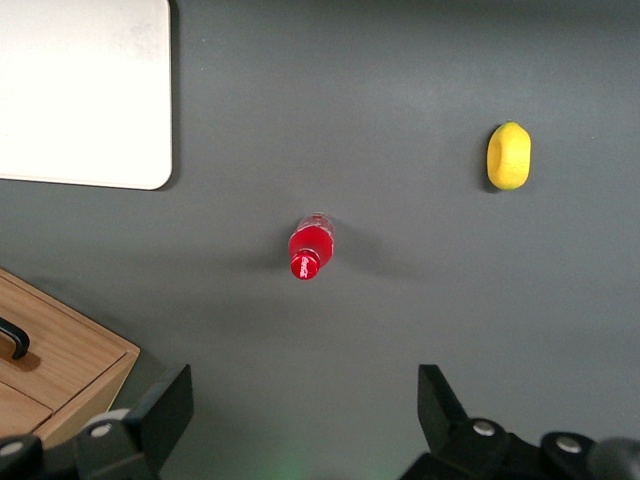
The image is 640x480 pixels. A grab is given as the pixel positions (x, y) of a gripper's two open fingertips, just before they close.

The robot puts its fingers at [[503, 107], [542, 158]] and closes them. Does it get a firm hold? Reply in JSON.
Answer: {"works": false, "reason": "slips"}

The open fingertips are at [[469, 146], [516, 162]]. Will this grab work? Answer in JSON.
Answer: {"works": false, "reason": "finger_hits_object"}

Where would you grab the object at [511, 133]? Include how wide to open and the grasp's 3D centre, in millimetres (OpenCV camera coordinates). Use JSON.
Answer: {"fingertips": [[480, 160], [531, 157]], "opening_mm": 67, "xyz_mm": [239, -108, 505]}

